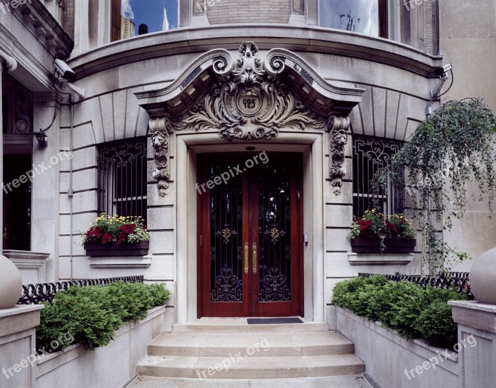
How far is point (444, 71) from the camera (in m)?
10.945
